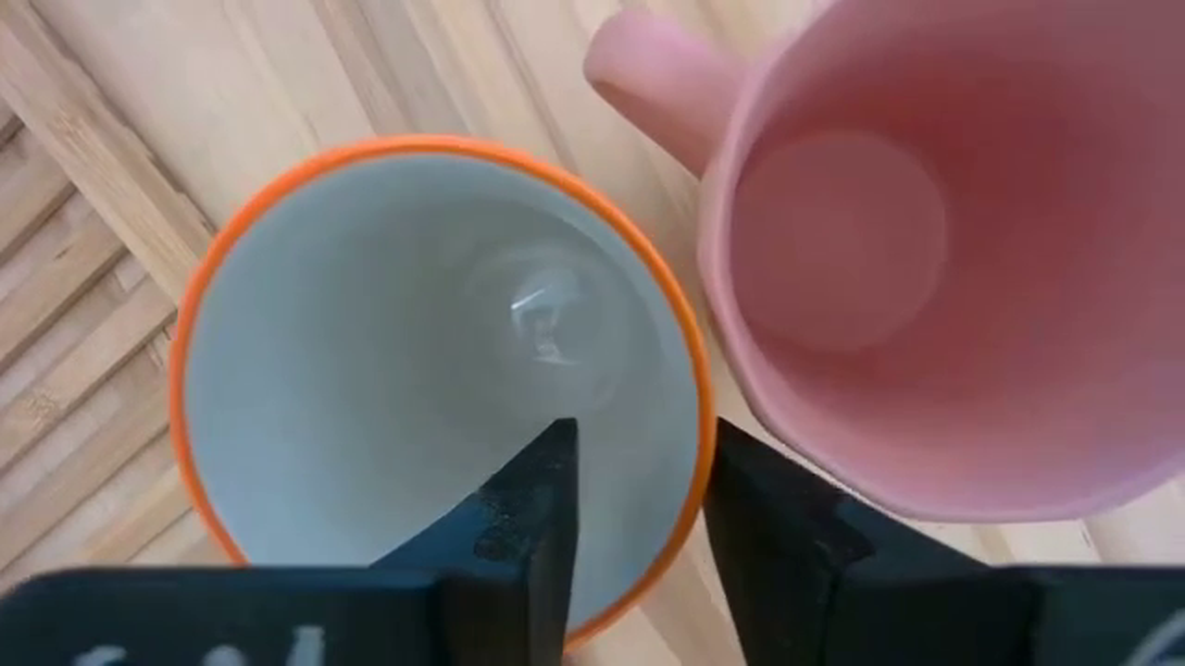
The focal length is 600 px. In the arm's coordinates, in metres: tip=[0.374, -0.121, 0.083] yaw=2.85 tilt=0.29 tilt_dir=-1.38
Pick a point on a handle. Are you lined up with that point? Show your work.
Handle: at (660, 74)
Going straight down, the gripper lands at: (648, 438)
Gap right in the image ≈ 0.001 m
Gap up in the image ≈ 0.064 m
Image right, in the arm's axes = (cos(yaw), sin(yaw)) = (cos(2.85), sin(2.85)) = (-0.958, 0.287)
Image up, in the arm's axes = (-sin(yaw), cos(yaw)) = (-0.287, -0.958)
Move = gap right × image right + gap up × image up = 0.001 × (-0.958, 0.287) + 0.064 × (-0.287, -0.958) = (-0.019, -0.061) m
Target = tip + move = (0.374, -0.121) + (-0.019, -0.061) = (0.355, -0.182) m
Length of the move = √((-0.019)² + (-0.061)²) = 0.064 m
Lined up (within 0.02 m)? 0.064 ≥ 0.02, so no
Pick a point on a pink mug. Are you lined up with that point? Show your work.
Pink mug: at (935, 156)
Going straight down, the gripper lands at: (648, 438)
Gap right in the image ≈ 0.072 m
Gap up in the image ≈ 0.061 m
Image right, in the arm's axes = (cos(yaw), sin(yaw)) = (cos(2.85), sin(2.85)) = (-0.958, 0.287)
Image up, in the arm's axes = (-sin(yaw), cos(yaw)) = (-0.287, -0.958)
Move = gap right × image right + gap up × image up = 0.072 × (-0.958, 0.287) + 0.061 × (-0.287, -0.958) = (-0.086, -0.038) m
Target = tip + move = (0.374, -0.121) + (-0.086, -0.038) = (0.288, -0.159) m
Length of the move = √((-0.086)² + (-0.038)²) = 0.094 m
Lined up (within 0.02 m)? 0.094 ≥ 0.02, so no
